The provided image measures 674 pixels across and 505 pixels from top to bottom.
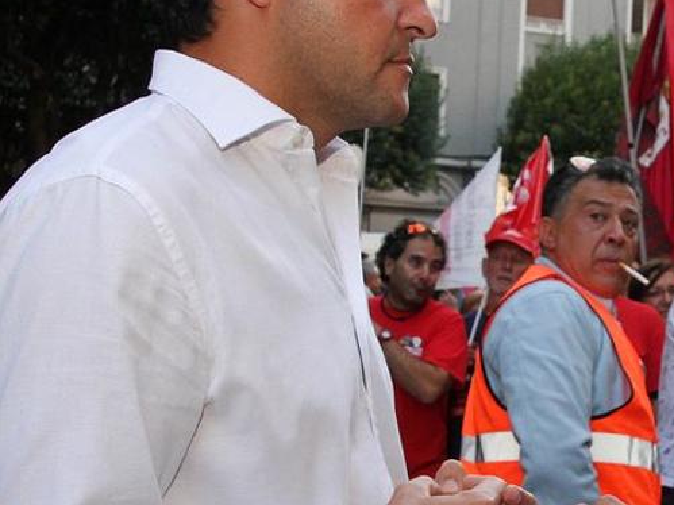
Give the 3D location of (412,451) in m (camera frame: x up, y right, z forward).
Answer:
(-0.92, 0.35, 6.55)

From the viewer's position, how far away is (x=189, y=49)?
2155mm

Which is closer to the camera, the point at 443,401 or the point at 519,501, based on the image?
the point at 519,501

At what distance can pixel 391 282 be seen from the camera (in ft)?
22.4

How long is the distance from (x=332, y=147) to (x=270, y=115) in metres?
0.27

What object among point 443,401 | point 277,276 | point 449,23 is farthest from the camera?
point 449,23

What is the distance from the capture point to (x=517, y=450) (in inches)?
153

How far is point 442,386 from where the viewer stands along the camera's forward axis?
651 centimetres

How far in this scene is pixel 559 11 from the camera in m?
39.6

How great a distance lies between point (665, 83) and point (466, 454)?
5.92 metres

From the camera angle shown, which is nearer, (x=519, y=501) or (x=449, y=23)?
(x=519, y=501)

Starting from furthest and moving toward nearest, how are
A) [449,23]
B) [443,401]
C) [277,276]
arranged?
[449,23] > [443,401] > [277,276]

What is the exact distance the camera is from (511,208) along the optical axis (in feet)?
26.3

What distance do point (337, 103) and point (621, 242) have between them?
7.77ft

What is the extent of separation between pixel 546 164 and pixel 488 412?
477 centimetres

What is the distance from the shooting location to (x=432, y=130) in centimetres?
3470

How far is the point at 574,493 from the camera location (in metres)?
3.72

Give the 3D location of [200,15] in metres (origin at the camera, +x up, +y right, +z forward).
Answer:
(0.34, -0.19, 2.13)

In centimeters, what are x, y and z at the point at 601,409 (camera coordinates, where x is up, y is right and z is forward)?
(-45, 75, 396)

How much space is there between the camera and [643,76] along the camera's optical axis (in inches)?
387

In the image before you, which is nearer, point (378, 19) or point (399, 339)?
point (378, 19)

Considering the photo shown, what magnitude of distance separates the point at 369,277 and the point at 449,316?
8834mm

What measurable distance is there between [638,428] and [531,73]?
112 feet
